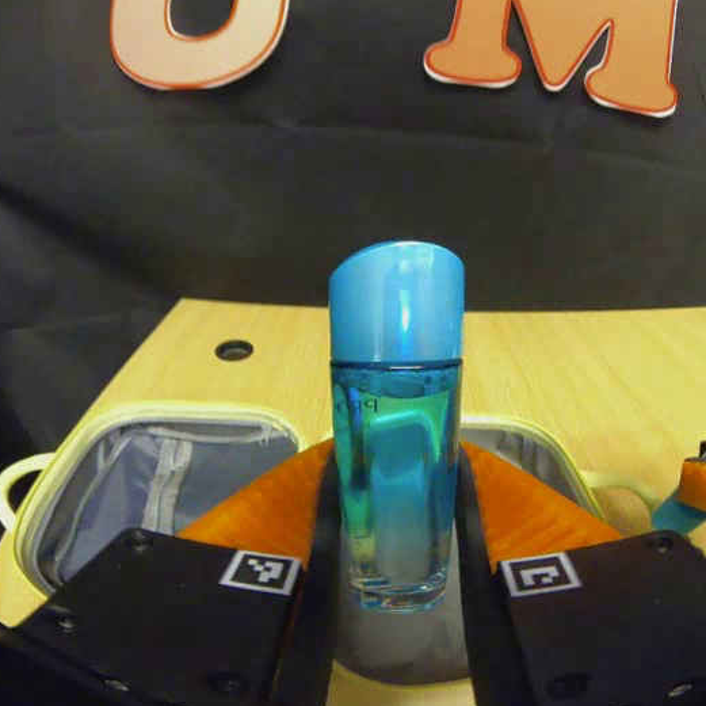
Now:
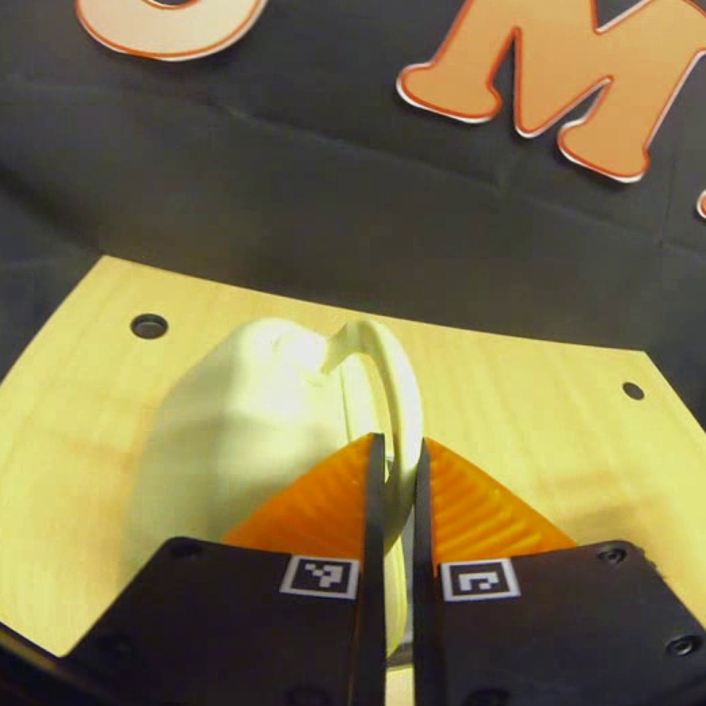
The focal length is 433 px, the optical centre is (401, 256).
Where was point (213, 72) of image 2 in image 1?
[253, 90]
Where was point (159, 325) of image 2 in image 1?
[243, 349]
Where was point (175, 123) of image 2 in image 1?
[228, 145]
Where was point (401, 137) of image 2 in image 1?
[441, 115]
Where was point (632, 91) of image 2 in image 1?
[634, 29]
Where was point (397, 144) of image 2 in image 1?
[439, 122]
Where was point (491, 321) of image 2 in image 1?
[581, 296]
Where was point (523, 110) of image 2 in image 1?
[544, 65]
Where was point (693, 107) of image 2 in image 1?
[694, 35]
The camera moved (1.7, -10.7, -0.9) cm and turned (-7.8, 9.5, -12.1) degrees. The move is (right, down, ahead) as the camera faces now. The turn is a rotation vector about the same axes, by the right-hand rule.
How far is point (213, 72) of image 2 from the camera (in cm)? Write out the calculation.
In image 1: (253, 90)
Lens distortion: too large to triangulate
Depth by eye ≈ 44.5 cm
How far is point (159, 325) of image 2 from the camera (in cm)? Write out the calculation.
In image 1: (243, 349)
Lens distortion: too large to triangulate
Depth by eye ≈ 57.4 cm
